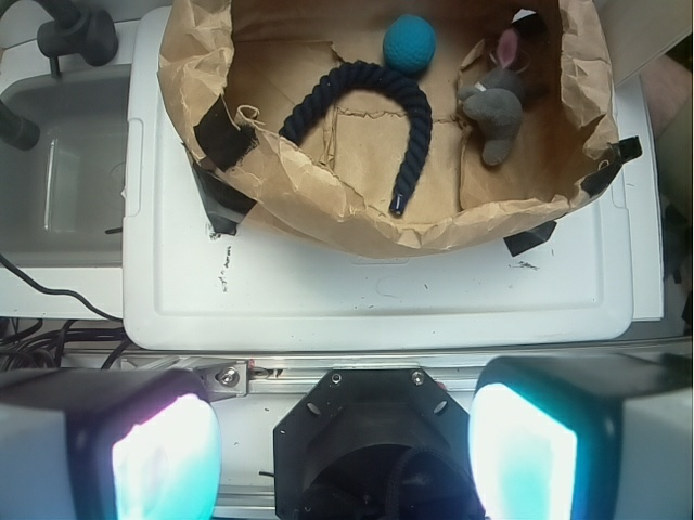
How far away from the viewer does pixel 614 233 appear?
28.0cm

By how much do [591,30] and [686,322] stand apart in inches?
10.58

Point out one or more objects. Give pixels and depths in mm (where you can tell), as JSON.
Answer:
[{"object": "blue rope", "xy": [360, 77]}, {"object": "paper bag", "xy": [315, 211], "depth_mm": 162}]

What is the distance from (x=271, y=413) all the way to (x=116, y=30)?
14.26 inches

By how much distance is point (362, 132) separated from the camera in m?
0.287

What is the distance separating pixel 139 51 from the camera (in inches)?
11.44

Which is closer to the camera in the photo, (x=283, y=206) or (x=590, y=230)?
(x=283, y=206)

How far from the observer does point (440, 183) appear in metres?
0.284

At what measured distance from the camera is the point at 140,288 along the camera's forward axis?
0.282 meters

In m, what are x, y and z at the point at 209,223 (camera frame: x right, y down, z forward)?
(-0.096, -0.033, 0.284)

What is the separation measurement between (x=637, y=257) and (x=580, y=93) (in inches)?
7.12

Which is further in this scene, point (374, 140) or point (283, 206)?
point (374, 140)

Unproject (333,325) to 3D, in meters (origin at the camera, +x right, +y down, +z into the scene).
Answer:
(0.003, 0.047, 0.280)

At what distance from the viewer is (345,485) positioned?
0.193 metres

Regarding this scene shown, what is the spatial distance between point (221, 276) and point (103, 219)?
0.130 metres

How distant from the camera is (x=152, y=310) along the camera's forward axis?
0.923 feet

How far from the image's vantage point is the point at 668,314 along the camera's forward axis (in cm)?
28.0

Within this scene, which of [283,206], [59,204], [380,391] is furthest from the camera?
[59,204]
